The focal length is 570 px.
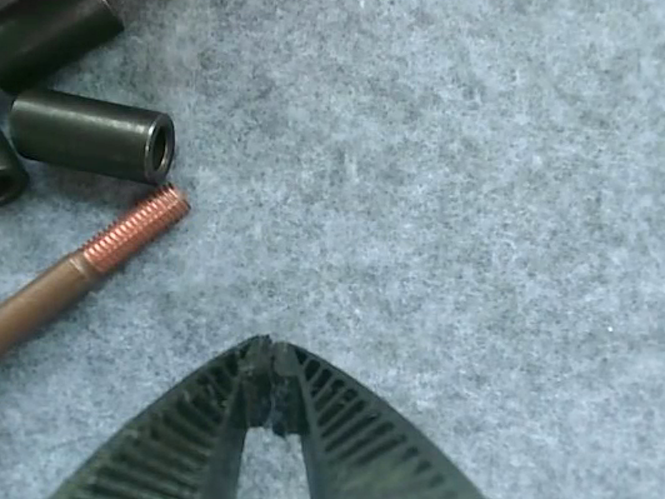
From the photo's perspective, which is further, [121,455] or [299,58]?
[299,58]

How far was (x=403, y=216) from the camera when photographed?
0.143m

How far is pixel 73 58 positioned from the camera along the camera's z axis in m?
0.144

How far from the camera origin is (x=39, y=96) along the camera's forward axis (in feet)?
0.426

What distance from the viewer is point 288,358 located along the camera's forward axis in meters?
0.116

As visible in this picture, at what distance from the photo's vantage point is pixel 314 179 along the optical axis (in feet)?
0.473

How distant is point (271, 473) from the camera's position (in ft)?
0.435

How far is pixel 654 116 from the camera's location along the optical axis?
14.6 centimetres

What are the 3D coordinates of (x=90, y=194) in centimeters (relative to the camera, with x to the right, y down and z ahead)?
(-6.1, -1.4, 14.3)

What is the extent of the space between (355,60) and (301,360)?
0.080 meters

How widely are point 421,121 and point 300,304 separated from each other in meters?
0.056

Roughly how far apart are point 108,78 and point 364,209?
0.247 ft

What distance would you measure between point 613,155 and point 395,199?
0.185 ft

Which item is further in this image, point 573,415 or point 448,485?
point 573,415

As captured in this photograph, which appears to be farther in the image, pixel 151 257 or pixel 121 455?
pixel 151 257

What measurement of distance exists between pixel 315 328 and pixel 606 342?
70 mm

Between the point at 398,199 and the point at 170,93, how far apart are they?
0.065 metres

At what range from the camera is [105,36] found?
145 mm

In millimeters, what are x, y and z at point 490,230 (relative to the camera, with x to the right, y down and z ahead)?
(39, -5, 142)

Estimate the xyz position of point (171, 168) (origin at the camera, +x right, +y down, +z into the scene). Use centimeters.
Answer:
(-4.1, -2.1, 14.4)

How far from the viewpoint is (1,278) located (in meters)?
0.140
